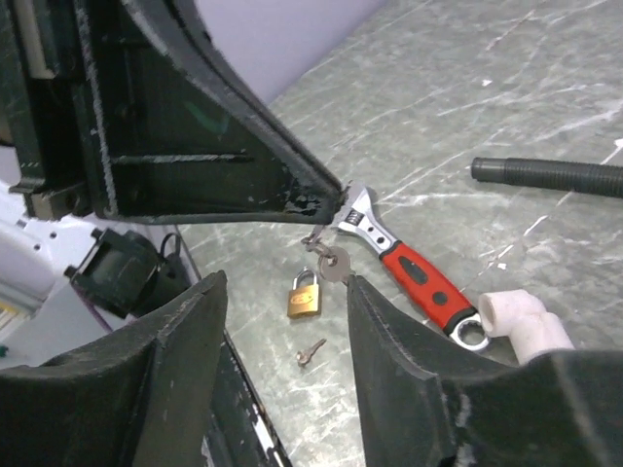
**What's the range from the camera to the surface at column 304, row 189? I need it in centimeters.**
15.3 cm

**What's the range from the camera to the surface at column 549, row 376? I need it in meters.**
0.033 m

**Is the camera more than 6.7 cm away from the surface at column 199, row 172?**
Yes

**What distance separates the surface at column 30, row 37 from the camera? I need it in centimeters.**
12.2 cm

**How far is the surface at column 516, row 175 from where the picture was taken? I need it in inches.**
16.0 in

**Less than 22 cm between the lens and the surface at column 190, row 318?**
Yes

